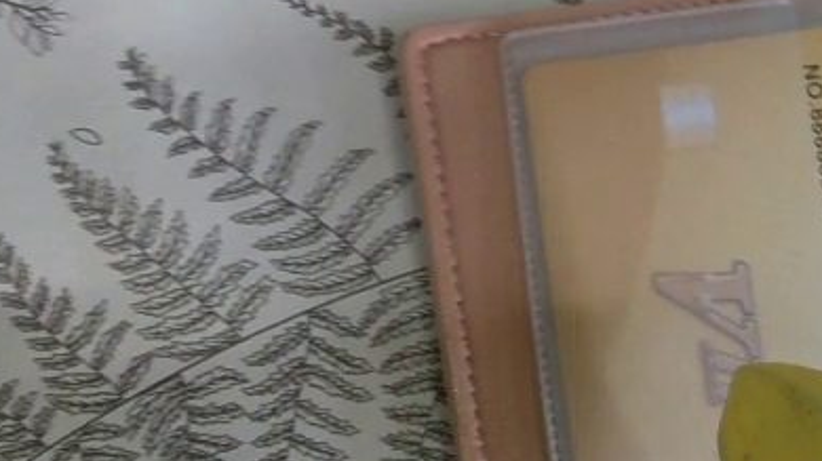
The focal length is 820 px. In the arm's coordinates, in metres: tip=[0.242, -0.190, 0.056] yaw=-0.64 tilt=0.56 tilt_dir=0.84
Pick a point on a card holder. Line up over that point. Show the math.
Card holder: at (447, 306)
Where the gripper would land: (295, 349)
Offset right in the image ≈ 0.025 m
Offset up in the image ≈ 0.006 m
Image right, in the arm's axes = (cos(yaw), sin(yaw)) = (cos(-0.64), sin(-0.64)) = (0.802, -0.597)
Image up, in the arm's axes = (-sin(yaw), cos(yaw)) = (0.597, 0.802)
Move = offset right × image right + offset up × image up = 0.025 × (0.802, -0.597) + 0.006 × (0.597, 0.802) = (0.024, -0.010) m
Goal = tip + move = (0.242, -0.190) + (0.024, -0.010) = (0.266, -0.200) m
Distance to move = √(0.024² + (-0.010)²) = 0.026 m
Lined up before the move (within 0.02 m)? 0.026 ≥ 0.02, so no
